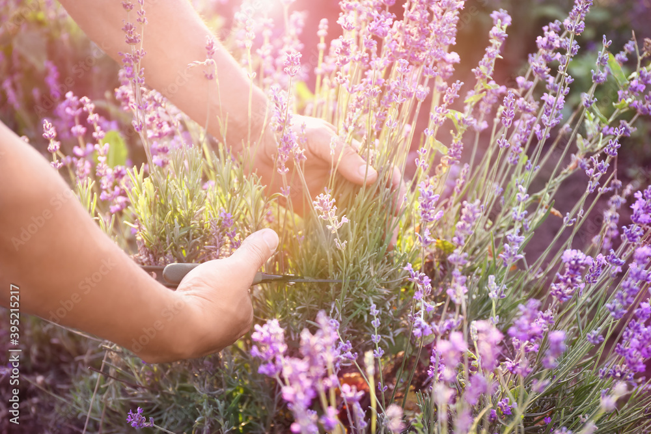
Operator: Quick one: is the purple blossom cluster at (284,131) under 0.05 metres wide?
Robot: Yes
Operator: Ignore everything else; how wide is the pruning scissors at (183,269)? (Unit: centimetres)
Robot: 5.1 centimetres
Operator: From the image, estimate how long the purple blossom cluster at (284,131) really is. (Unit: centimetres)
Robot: 7.6 centimetres
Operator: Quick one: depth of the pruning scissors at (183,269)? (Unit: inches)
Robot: 21.5 inches
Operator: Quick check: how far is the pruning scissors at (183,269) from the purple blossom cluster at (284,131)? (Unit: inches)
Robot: 6.0 inches
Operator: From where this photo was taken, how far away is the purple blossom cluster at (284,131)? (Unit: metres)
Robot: 0.530 metres
